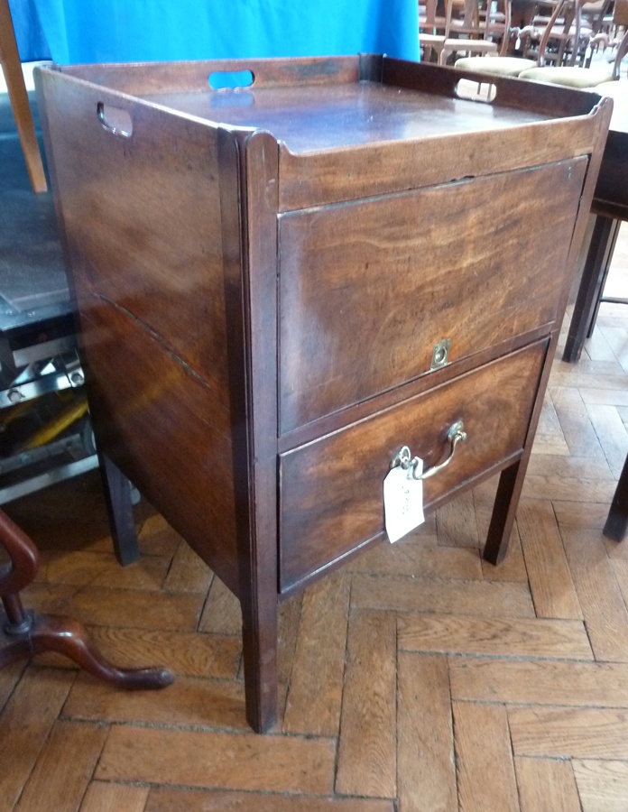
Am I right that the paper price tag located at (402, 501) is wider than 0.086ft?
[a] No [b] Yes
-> b
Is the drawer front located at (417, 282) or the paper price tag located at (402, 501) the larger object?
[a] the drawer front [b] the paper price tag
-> a
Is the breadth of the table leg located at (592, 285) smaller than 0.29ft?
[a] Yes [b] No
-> a
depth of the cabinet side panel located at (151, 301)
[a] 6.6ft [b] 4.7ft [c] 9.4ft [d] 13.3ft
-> b
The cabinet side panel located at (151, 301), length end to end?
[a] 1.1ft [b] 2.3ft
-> b
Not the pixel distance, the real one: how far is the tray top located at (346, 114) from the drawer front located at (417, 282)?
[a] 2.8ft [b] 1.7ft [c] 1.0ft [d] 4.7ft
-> c
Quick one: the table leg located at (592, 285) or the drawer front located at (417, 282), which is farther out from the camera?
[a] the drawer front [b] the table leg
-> b
